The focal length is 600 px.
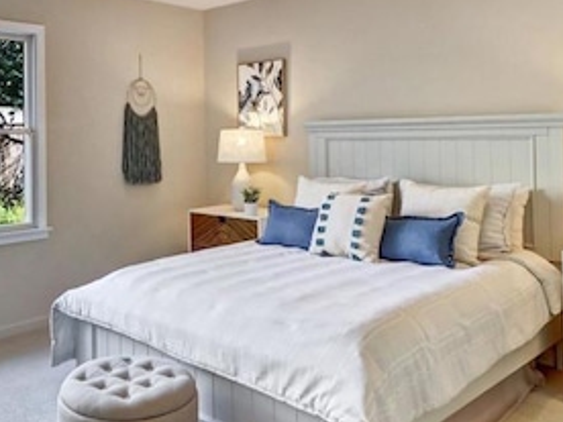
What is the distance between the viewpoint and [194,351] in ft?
8.33

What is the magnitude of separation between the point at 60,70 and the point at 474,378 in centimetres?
331

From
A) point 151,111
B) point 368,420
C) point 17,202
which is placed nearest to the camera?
point 368,420

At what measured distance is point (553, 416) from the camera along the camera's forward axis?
3321 millimetres

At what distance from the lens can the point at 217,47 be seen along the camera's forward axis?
5.29m

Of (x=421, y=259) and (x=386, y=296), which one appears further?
(x=421, y=259)

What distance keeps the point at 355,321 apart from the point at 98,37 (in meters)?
3.20

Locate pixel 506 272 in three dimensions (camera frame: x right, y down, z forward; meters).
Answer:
(1.09, 0.29, 3.30)

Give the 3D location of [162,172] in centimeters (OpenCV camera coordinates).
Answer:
(-105, -34, 507)

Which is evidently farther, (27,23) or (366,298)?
(27,23)

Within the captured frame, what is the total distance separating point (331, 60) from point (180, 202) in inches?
70.9

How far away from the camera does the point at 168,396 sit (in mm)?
2196

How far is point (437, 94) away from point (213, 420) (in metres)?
2.69

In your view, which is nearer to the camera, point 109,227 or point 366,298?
point 366,298

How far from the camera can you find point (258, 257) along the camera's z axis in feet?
11.6

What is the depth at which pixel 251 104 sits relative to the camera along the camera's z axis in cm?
510

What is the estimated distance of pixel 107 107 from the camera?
4.57m

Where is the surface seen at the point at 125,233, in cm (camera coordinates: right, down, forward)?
(-130, 18, 481)

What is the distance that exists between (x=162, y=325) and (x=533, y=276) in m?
1.99

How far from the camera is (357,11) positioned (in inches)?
177

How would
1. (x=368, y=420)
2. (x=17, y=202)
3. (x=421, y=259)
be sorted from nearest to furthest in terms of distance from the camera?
(x=368, y=420), (x=421, y=259), (x=17, y=202)

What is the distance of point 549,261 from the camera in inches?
150

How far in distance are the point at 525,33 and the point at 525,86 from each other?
32cm
